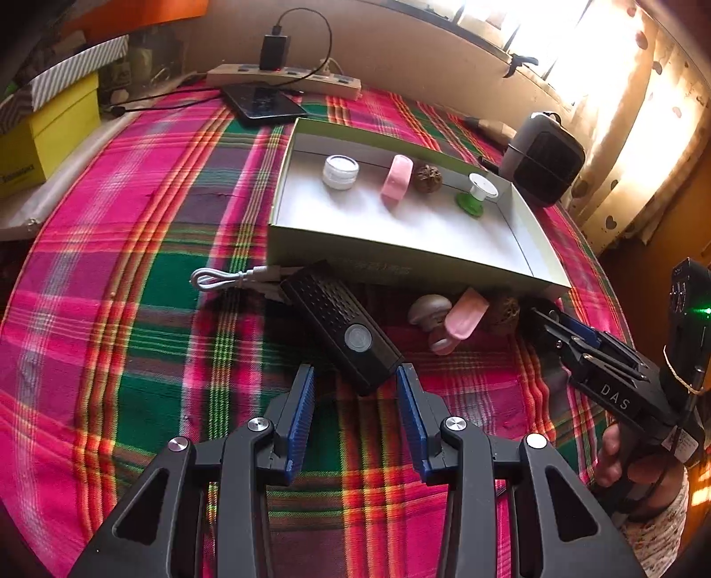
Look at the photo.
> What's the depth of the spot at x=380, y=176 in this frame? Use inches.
9.1 in.
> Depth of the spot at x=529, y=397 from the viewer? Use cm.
15.6 cm.
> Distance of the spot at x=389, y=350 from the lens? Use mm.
122 mm.
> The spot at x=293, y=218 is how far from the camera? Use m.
0.174 m.
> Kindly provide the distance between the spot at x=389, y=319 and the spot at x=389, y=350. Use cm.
3.8 cm.
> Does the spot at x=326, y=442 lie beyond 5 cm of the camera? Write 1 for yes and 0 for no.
1
